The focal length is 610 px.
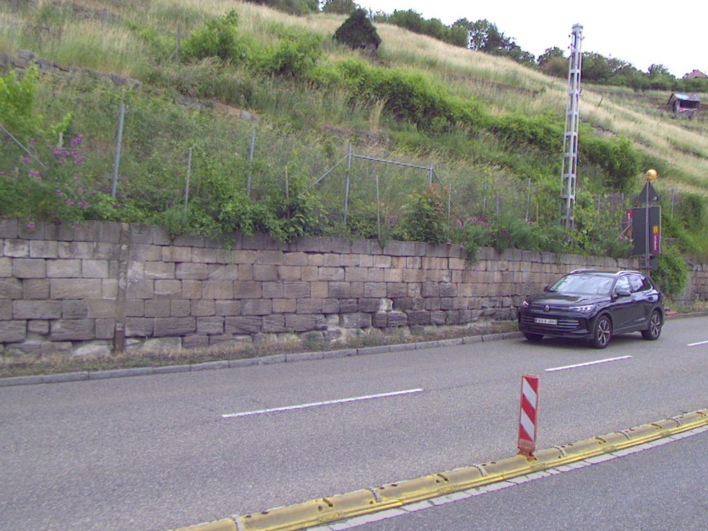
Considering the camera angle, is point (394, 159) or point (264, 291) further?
point (394, 159)

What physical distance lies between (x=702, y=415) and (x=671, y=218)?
22.2 m

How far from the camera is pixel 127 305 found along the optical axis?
972 cm

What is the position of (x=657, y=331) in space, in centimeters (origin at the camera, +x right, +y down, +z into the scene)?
(770, 161, 1581)

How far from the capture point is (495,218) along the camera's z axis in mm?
15665

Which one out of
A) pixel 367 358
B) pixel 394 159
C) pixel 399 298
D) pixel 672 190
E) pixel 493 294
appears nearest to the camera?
pixel 367 358

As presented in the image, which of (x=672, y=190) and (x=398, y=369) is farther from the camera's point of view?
(x=672, y=190)

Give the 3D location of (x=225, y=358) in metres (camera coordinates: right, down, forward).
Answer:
(-2.15, 1.48, 10.08)

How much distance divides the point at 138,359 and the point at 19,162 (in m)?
3.28

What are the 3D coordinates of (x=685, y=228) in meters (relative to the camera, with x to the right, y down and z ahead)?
(14.15, -1.53, 26.70)

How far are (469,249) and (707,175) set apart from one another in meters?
32.9

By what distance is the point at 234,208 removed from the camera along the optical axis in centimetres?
1061

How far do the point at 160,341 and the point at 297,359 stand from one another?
91.5 inches

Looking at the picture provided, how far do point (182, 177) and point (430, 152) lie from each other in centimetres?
1003

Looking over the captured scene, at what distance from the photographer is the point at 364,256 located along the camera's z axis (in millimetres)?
12550

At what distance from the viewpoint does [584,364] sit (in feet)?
34.6

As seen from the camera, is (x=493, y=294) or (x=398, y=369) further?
(x=493, y=294)

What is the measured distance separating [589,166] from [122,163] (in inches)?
897

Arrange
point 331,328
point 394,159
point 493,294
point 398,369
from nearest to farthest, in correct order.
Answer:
point 398,369, point 331,328, point 493,294, point 394,159

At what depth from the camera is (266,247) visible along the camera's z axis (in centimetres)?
1122

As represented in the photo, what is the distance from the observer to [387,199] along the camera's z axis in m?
14.9

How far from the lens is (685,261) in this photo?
981 inches

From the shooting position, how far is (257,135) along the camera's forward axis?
49.8 ft
